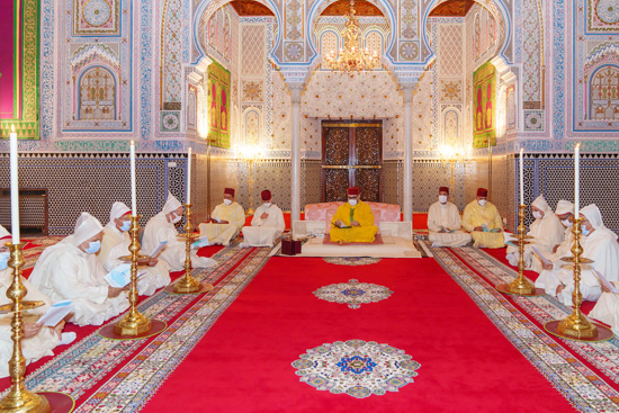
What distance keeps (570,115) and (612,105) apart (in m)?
0.69

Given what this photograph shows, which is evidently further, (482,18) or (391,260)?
(482,18)

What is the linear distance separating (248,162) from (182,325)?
8.59 meters

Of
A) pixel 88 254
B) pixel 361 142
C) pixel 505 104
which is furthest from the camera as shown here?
pixel 361 142

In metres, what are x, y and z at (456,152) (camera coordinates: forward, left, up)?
(11.59, -3.39, 1.25)

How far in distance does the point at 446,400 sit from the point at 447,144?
1001cm

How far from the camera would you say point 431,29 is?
11811 millimetres

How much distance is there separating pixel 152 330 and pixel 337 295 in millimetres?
1613

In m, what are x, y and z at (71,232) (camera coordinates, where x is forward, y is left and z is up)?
(8.10, 3.87, -0.42)

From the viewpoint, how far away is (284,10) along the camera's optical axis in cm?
758

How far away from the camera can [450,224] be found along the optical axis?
306 inches

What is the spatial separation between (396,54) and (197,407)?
639cm

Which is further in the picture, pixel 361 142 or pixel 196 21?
pixel 361 142

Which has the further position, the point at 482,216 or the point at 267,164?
the point at 267,164

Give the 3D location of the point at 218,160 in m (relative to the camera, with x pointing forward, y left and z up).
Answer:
(10.36, 1.88, 0.96)

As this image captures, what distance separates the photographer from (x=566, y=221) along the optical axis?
4615mm

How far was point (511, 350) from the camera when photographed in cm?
302

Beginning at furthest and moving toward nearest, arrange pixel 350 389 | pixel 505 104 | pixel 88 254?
pixel 505 104 > pixel 88 254 > pixel 350 389

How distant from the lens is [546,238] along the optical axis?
5.41 metres

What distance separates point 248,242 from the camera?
23.6 feet

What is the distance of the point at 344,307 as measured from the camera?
12.9 feet

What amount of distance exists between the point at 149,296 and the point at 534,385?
3.11 m

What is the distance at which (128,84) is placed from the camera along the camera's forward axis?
7832mm
